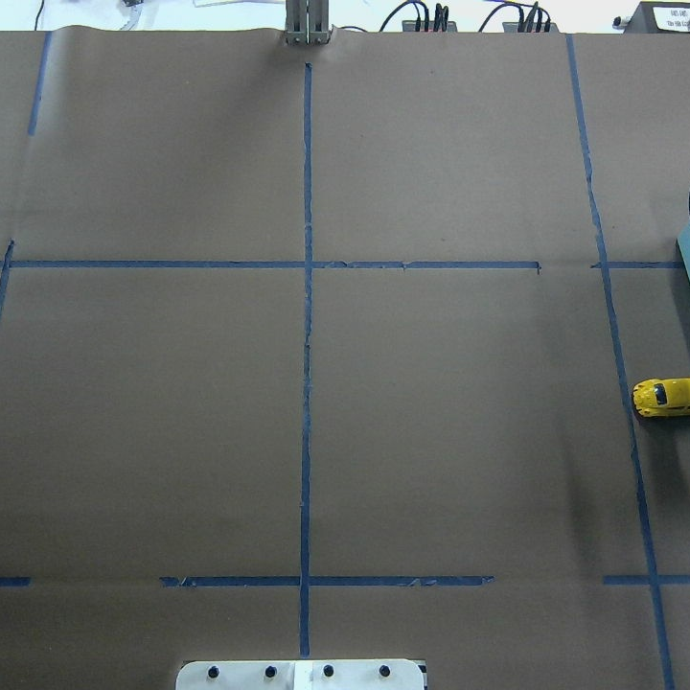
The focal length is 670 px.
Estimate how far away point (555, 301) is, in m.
0.89
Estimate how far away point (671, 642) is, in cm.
73.7
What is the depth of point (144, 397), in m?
0.83
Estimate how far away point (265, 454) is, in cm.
80.6
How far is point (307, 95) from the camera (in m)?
0.99
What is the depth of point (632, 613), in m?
0.75
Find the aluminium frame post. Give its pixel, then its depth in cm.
(307, 21), 99.3 cm
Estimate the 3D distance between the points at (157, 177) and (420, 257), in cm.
38.4
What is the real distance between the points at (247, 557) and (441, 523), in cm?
22.7
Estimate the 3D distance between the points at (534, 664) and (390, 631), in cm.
16.0
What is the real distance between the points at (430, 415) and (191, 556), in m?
0.33
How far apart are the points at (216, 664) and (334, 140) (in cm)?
69.8
